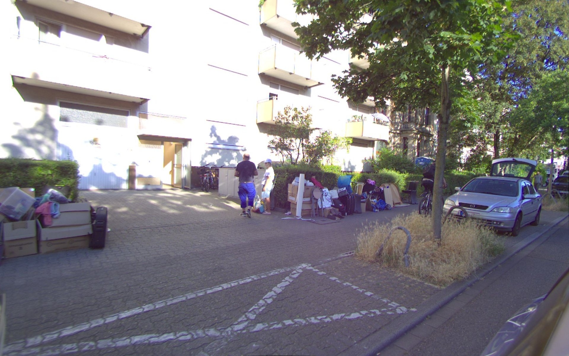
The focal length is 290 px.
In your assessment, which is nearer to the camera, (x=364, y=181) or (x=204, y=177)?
(x=364, y=181)

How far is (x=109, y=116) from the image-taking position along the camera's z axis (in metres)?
12.1

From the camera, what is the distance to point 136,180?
12898 mm

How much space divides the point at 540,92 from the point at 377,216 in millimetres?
12239

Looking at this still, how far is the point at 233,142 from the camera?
16006mm

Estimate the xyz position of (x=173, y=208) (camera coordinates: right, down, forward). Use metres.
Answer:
(-3.12, 0.94, 8.56)

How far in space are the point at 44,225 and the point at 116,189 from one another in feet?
27.6

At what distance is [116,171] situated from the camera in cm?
1237

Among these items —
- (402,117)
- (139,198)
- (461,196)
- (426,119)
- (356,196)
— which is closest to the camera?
(461,196)

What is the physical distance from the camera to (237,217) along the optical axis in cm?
763

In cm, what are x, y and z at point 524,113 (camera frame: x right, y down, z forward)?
(1186, -288, 1434)

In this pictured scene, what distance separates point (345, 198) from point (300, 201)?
187 cm

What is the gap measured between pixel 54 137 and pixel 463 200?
13.7 m

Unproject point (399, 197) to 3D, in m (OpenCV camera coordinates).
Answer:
(4.88, 0.91, 12.04)

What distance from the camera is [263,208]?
8.52 meters

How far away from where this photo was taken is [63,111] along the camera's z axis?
36.4ft

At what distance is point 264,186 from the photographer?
8494mm

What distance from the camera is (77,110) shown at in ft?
37.3

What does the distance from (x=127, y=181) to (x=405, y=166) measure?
18.3 metres

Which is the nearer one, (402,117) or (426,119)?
(402,117)

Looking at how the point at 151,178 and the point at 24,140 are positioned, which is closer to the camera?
the point at 24,140

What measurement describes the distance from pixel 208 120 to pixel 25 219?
1121cm

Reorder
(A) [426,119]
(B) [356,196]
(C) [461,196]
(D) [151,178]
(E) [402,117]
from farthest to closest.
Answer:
(A) [426,119] > (E) [402,117] > (D) [151,178] > (B) [356,196] > (C) [461,196]
